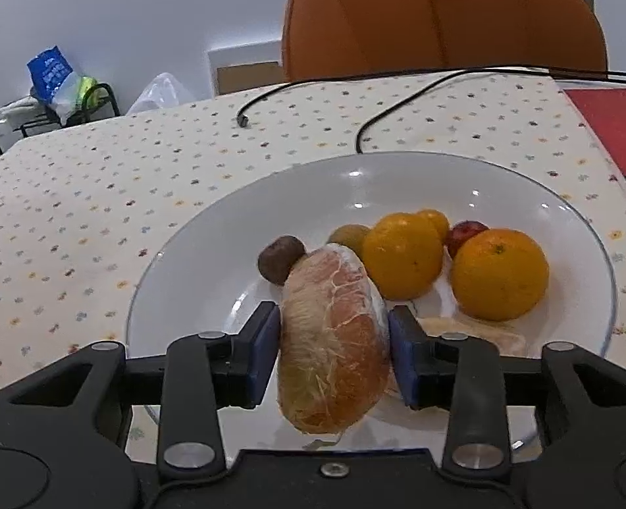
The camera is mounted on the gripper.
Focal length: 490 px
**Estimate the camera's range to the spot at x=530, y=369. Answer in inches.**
About 3.5 inches.

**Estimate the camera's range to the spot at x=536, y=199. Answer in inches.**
About 8.9 inches.

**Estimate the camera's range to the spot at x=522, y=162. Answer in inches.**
About 12.8 inches.

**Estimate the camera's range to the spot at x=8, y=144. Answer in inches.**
About 77.7 inches.

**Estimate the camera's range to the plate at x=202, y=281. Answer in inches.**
About 9.6 inches.

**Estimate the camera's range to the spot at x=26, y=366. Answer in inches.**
About 9.6 inches.

